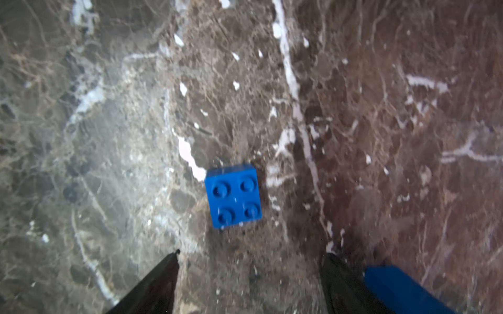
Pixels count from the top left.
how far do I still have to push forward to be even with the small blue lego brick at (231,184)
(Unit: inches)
About 1.1 in, forward only.
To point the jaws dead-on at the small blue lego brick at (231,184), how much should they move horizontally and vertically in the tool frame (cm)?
Move the gripper 1.2 cm left and 2.8 cm up.
